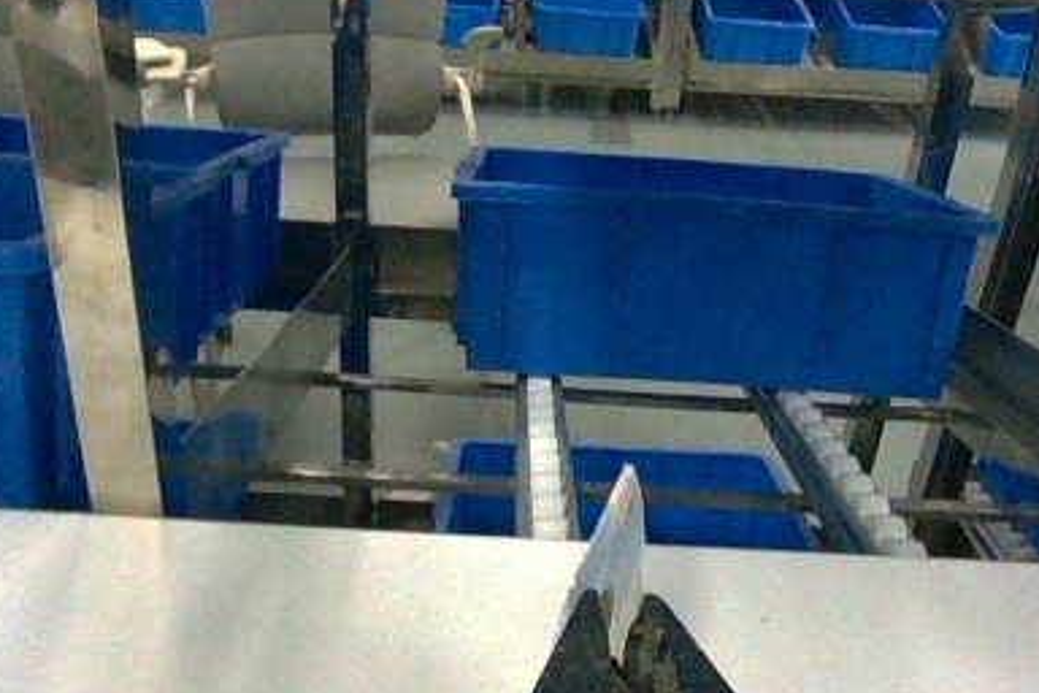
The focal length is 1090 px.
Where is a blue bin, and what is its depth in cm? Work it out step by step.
Location: (829, 258)
Endpoints: (461, 257), (961, 288)
Apparent size = √((961 - 461)² + (288 - 257)²) = 501 px
True size ≈ 44.9 cm
Depth = focal length × true size / apparent size = 1090 × 44.9 / 501 = 97.7 cm
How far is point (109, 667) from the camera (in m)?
0.467
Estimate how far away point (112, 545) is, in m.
0.532
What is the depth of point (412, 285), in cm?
128.1
